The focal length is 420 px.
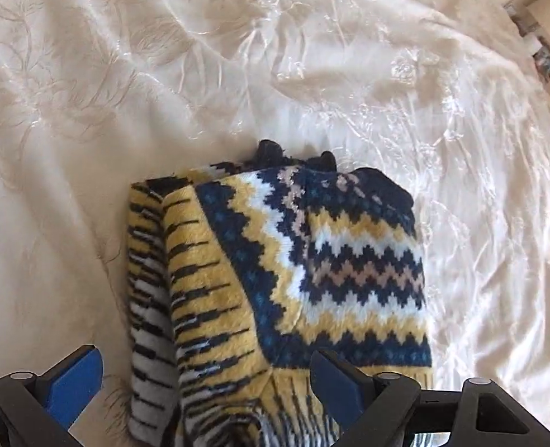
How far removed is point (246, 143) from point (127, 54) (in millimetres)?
109

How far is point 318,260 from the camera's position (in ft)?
0.843

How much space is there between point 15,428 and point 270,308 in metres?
0.162

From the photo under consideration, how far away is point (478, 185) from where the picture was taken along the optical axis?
50.5 centimetres

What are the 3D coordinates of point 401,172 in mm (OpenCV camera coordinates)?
(127, -51, 401)

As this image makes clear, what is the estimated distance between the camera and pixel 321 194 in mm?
280

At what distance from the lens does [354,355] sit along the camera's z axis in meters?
0.241

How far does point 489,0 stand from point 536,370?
132.0cm

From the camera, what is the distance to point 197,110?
0.914 feet

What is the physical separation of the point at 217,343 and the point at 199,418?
3.7 cm

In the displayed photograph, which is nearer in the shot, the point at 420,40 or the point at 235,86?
the point at 235,86

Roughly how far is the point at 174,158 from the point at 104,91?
6.7cm

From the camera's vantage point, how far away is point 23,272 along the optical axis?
0.181 meters

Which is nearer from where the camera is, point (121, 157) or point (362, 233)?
point (121, 157)

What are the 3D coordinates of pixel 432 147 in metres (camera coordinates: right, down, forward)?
(0.192, -0.092, 0.472)

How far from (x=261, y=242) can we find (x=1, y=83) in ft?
0.618

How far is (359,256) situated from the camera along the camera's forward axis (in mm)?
274

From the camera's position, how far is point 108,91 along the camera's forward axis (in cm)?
24.8

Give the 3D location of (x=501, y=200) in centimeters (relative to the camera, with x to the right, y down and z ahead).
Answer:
(34.6, -4.1, 56.5)

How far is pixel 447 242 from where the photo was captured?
423 millimetres

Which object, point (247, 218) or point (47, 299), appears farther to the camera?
point (247, 218)

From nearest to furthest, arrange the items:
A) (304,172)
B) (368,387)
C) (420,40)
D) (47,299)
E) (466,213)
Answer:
(368,387) → (47,299) → (304,172) → (466,213) → (420,40)

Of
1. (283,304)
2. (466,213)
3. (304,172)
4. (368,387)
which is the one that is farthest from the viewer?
(466,213)
